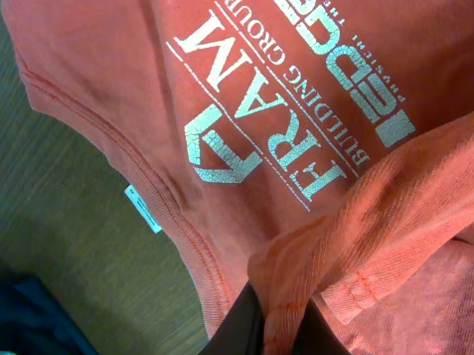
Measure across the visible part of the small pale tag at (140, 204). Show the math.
Actual span ≈ 3.3 cm
Endpoints: (127, 187), (159, 230)
Apparent span = √((159 - 127)² + (230 - 187)²) = 54 px
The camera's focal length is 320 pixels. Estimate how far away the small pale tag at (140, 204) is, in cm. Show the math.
Distance = focal length · actual span / apparent span = 320 · 3.3 / 54 = 19.6 cm
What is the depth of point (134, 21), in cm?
16.3
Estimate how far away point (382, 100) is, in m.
0.137
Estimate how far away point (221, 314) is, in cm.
20.4
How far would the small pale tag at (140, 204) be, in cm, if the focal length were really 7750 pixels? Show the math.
Distance = focal length · actual span / apparent span = 7750 · 3.3 / 54 = 473.6 cm
